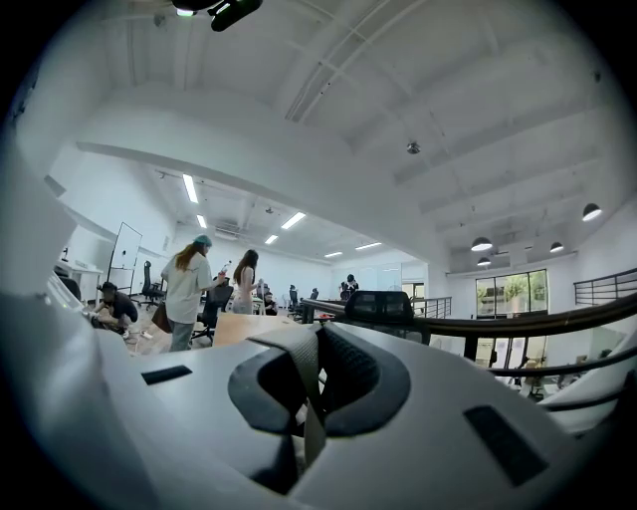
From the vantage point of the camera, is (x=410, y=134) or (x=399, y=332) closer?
(x=399, y=332)

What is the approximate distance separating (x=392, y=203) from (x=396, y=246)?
93.2 cm

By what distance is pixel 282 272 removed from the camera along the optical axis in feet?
19.592

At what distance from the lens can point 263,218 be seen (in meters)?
5.345

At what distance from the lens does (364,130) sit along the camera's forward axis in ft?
7.044

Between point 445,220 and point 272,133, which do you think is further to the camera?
point 445,220

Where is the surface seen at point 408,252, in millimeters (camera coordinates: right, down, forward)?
(2129, 39, 3372)

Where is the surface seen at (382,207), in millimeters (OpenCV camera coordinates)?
(1205, -850, 2774)

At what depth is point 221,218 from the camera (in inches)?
215.86

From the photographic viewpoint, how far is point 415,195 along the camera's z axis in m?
3.506

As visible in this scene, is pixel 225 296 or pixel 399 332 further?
pixel 225 296

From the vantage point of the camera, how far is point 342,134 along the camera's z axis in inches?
89.79

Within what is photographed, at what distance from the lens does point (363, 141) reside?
7.539ft

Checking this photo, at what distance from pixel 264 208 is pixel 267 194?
3.354 m

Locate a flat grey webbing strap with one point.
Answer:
(306, 360)

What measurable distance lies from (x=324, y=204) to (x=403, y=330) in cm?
174.5

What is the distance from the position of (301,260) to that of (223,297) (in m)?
4.316

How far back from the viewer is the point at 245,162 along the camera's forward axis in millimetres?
1474
